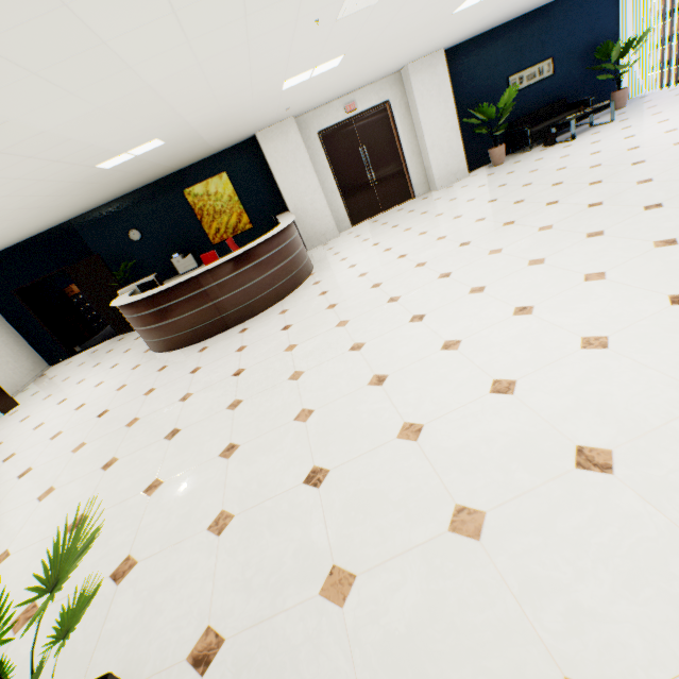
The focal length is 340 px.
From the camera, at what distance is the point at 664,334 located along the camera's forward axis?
2318 mm

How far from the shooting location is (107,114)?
3.35 m

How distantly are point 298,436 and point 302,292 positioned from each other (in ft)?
12.6

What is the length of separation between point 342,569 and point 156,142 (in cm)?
601

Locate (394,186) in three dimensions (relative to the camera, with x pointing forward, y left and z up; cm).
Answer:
(971, -157, 437)

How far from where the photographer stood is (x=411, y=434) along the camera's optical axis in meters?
2.43

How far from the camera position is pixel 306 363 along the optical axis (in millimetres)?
3919

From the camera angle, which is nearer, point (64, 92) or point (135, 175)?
point (64, 92)

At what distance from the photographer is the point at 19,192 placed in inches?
178

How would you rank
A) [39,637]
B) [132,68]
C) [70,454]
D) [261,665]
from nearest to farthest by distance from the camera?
[261,665] < [39,637] < [132,68] < [70,454]

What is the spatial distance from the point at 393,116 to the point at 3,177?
329 inches

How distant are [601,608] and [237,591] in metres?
1.76

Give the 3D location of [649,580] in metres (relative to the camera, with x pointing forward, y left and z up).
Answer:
(1.34, -1.22, -0.95)

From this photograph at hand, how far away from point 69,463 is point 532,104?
1306 centimetres

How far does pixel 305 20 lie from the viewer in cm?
329

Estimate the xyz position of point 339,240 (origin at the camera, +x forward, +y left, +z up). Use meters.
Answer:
(8.93, 0.00, 2.60)

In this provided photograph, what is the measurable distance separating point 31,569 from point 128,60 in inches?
161

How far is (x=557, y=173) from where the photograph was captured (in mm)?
6462

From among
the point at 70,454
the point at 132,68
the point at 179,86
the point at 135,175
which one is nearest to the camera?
the point at 132,68

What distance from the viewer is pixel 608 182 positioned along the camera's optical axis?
509 cm

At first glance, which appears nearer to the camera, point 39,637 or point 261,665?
point 261,665

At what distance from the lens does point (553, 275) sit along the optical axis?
3485mm

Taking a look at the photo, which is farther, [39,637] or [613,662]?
[39,637]
